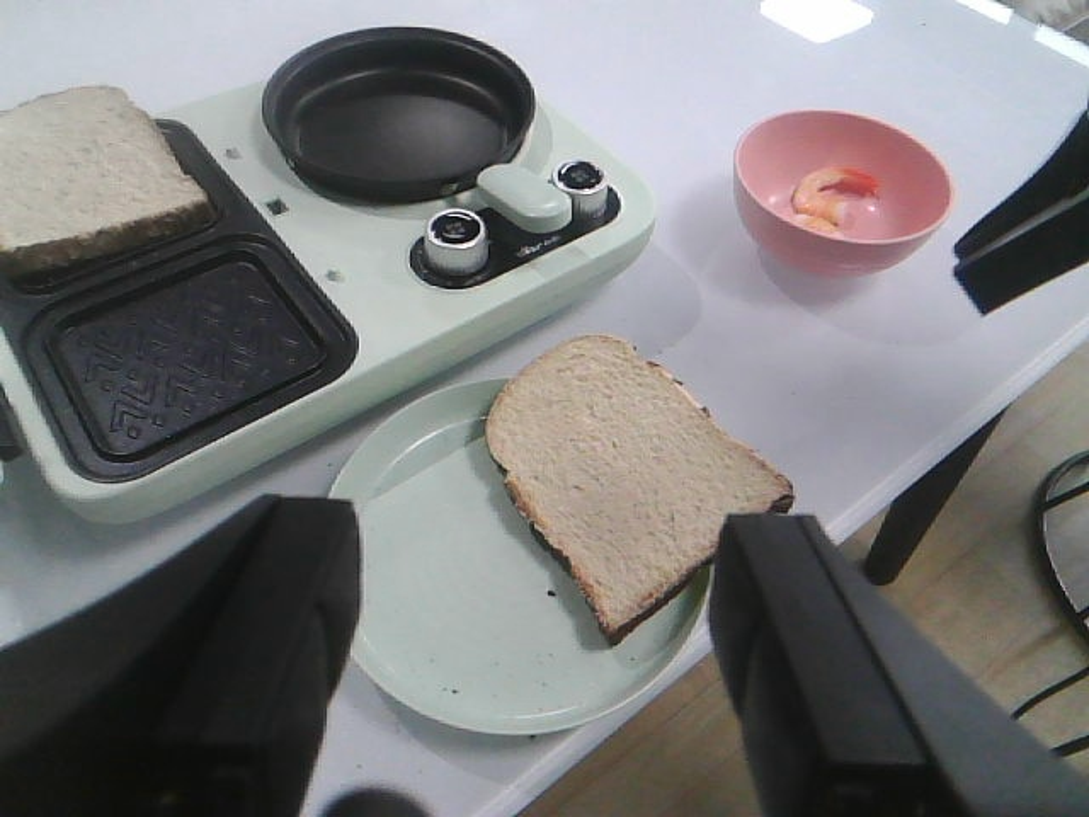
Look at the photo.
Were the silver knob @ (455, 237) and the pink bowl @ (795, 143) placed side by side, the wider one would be the pink bowl.
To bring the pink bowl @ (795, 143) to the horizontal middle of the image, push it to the left.
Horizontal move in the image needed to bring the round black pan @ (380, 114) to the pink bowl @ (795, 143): right.
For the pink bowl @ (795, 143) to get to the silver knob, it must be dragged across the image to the left.
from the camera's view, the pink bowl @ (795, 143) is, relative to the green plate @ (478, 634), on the right.
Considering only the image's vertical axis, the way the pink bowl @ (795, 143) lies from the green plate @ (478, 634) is up.
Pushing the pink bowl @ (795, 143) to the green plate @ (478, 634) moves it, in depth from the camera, closer
